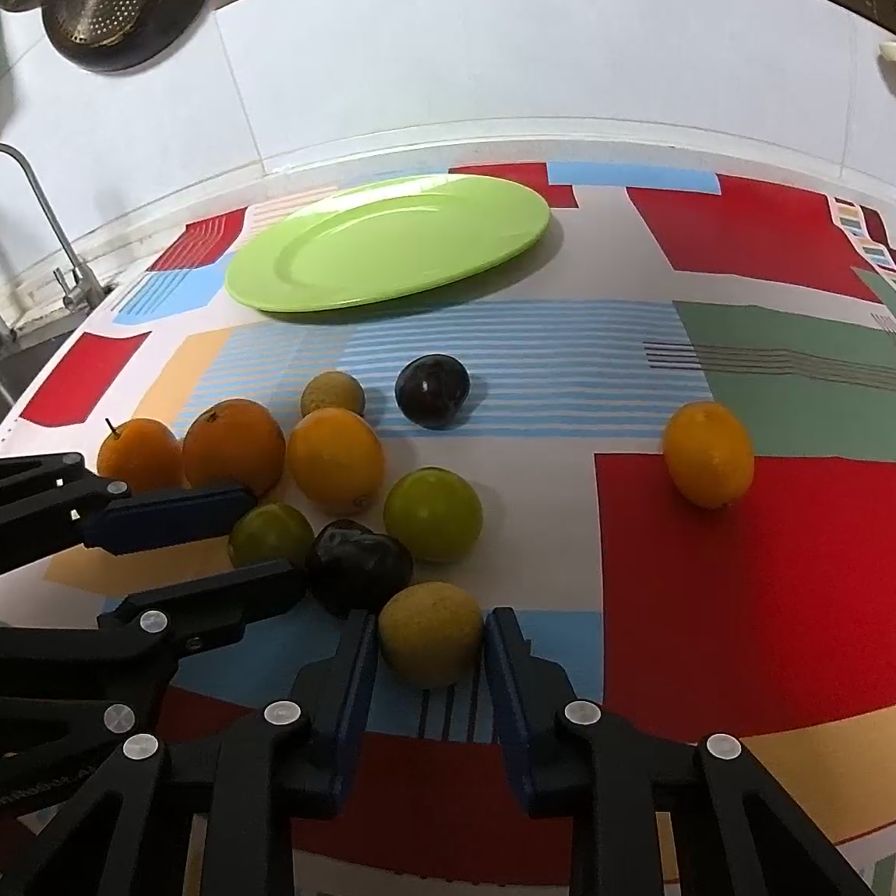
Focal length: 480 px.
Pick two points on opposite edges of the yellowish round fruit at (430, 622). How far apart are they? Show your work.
Actual span ≈ 2.8 cm
Edge pixels: (430, 581), (430, 689)
Apparent span = 689 − 581 = 108 px
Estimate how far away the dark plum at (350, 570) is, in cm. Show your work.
Actual span ≈ 2.7 cm
Edge pixels: (318, 599), (389, 536)
Apparent span = √((389 − 318)² + (599 − 536)²) = 95 px
Depth = focal length × actual span / apparent span = 480 × 2.7 / 95 = 13.6 cm
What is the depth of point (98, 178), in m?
0.38
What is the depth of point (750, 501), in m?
0.14
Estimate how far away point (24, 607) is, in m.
0.16
